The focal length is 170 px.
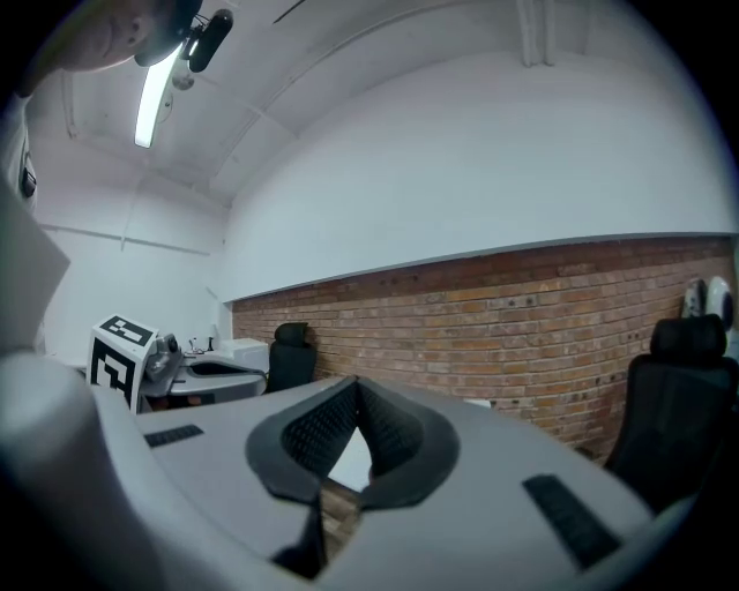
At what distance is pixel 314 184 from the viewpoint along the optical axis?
3.647ft

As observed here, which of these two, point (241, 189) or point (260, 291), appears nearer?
point (260, 291)

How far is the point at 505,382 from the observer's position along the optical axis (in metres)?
0.61

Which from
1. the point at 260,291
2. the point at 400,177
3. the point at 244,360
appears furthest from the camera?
the point at 260,291

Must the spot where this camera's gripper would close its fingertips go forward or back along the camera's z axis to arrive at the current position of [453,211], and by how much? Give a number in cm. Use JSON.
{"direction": "forward", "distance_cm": 56.1}

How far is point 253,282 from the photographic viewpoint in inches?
56.37

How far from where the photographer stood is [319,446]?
69 millimetres

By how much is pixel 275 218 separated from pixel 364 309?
3.654 ft

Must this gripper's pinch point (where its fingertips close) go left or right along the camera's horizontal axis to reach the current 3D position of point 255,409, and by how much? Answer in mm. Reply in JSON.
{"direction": "left", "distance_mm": 43}

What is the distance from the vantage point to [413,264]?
31.50 inches

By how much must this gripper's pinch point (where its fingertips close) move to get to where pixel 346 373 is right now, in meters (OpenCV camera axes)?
(-0.125, 0.442, 0.922)

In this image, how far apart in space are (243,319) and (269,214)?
1.25 meters

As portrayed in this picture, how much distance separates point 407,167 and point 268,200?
1.36 metres

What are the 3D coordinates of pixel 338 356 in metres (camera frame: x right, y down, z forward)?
(-0.186, 0.395, 1.067)

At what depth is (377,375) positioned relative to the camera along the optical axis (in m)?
0.93

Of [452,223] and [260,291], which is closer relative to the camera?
[452,223]

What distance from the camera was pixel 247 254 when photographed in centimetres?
154.6

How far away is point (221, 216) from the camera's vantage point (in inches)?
77.71

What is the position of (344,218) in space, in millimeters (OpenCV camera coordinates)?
(-134, -432, 948)

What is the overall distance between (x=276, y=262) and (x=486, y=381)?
1.52 metres

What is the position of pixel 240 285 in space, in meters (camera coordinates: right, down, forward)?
(-1.319, -0.088, 1.577)

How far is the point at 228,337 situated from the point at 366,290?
2163 mm

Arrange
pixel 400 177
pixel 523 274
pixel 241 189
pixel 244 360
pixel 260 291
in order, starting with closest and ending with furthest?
pixel 523 274
pixel 400 177
pixel 244 360
pixel 260 291
pixel 241 189

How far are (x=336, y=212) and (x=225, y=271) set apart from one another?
6.130ft

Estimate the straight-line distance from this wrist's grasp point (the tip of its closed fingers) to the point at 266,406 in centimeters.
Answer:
5.7

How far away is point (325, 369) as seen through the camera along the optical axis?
3.657 feet

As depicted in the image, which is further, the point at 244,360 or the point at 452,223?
the point at 244,360
